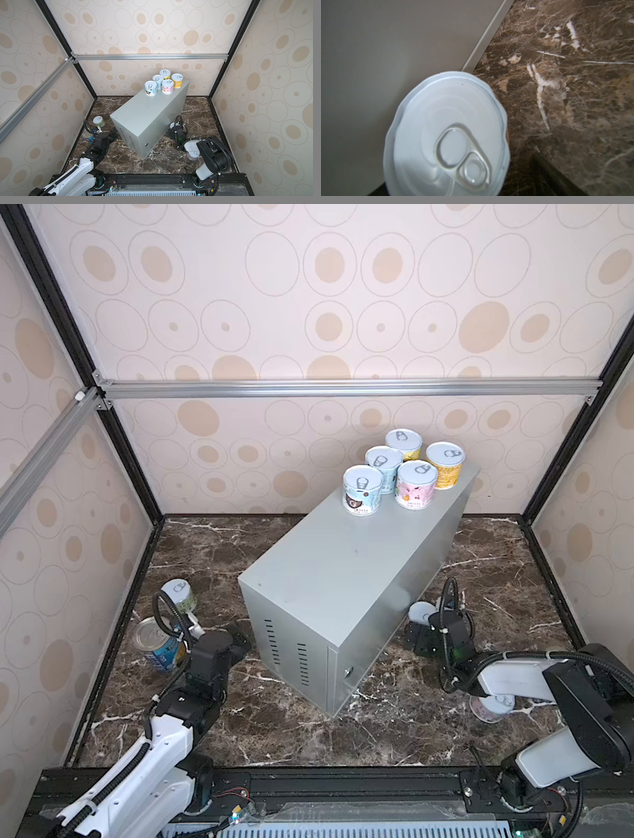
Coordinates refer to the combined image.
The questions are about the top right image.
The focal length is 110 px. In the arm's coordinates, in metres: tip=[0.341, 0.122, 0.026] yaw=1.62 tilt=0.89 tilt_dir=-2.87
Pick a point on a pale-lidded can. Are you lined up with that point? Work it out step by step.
Pale-lidded can: at (446, 135)
Where the gripper would land, going straight down: (476, 159)
Error right in the image ≈ -0.005 m
Error up in the image ≈ 0.015 m
Image right, in the arm's axes = (cos(yaw), sin(yaw)) = (cos(1.62), sin(1.62)) = (-0.049, 0.999)
Image up, in the arm's axes = (-sin(yaw), cos(yaw)) = (-0.999, -0.049)
Move = error right × image right + error up × image up = -0.005 × (-0.049, 0.999) + 0.015 × (-0.999, -0.049) = (-0.015, -0.006) m
New position = tip + move = (0.341, 0.122) + (-0.015, -0.006) = (0.326, 0.116) m
Length of the move = √((-0.015)² + (-0.006)²) = 0.016 m
Lined up (within 0.02 m)? 0.016 < 0.02, so yes
